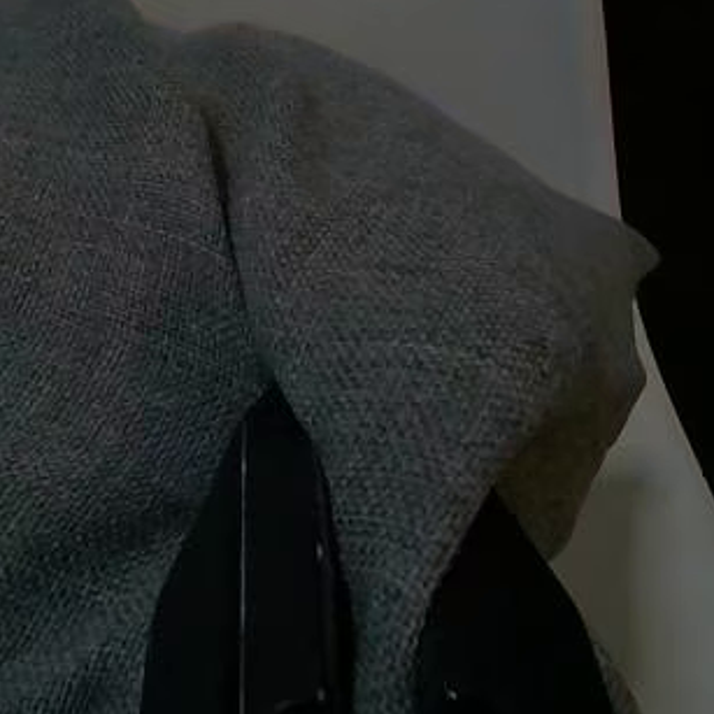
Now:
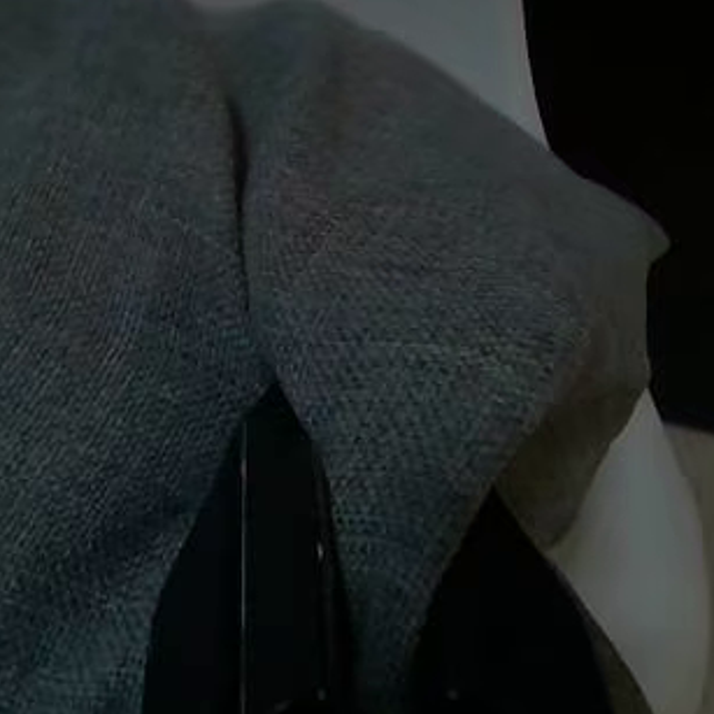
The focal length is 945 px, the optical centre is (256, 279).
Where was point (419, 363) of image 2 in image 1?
on the gripper
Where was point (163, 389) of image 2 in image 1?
moved
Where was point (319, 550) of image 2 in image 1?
on the gripper
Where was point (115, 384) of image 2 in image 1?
moved
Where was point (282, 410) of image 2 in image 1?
on the gripper
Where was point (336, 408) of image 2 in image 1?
on the gripper
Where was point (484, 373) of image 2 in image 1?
on the gripper
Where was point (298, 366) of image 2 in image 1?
on the gripper
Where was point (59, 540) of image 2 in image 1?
moved
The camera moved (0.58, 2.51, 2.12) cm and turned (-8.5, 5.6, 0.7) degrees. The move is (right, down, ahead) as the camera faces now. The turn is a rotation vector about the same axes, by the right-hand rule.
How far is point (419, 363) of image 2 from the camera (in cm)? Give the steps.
Same point in image 1: it moves with the camera, so can't triangulate
Depth by eye ≈ 8.2 cm
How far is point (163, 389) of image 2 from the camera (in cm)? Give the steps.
Same point in image 1: it moved, so can't triangulate
Depth by eye ≈ 10.0 cm
